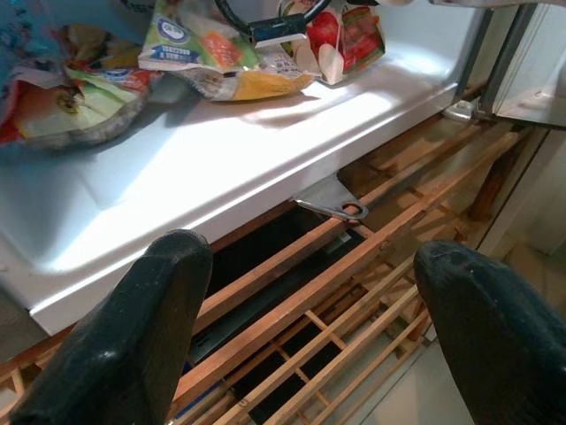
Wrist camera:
Input: which one closer to camera, the spot at pixel 175,181 or the spot at pixel 300,121?
Output: the spot at pixel 175,181
Input: Relative to the camera, is the spot at pixel 286,92 nearer than the spot at pixel 505,127? (Y/N)
Output: Y
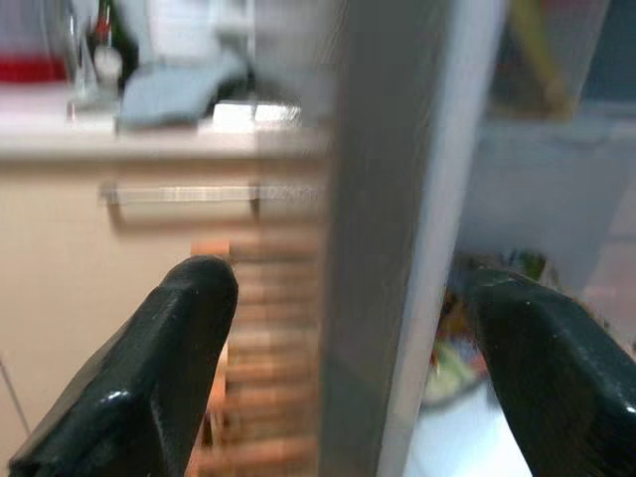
Input: which one closer to camera, the spot at pixel 455,157 or the spot at pixel 566,379?
Output: the spot at pixel 566,379
Input: Relative to the camera, is the spot at pixel 471,145 nearer than the spot at pixel 406,450? (Y/N)
Output: Y
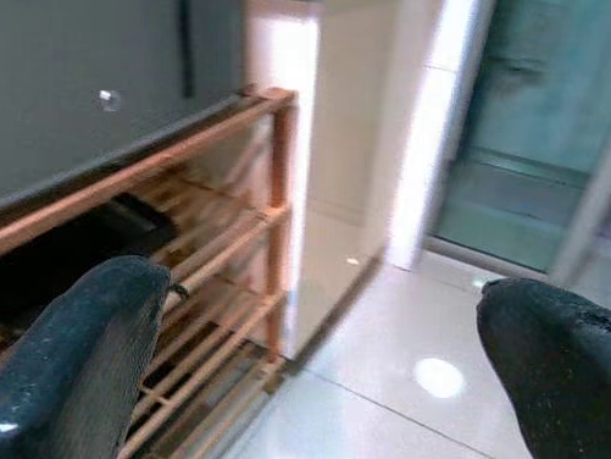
Input: which one closer to camera, the spot at pixel 78,117 or the spot at pixel 435,111?
Output: the spot at pixel 78,117
Input: Relative to the camera, is the spot at pixel 195,3 nearer than the spot at pixel 83,95? (Y/N)
Output: N
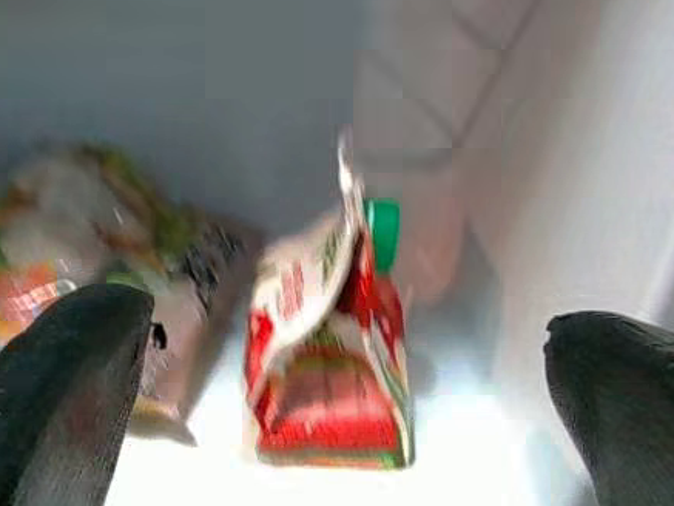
Input: which one closer to camera, the spot at pixel 572,235 or the spot at pixel 448,199?
Output: the spot at pixel 572,235
Input: Relative to the camera, is the spot at pixel 600,77 nearer than the spot at pixel 80,350? (Y/N)
Output: N
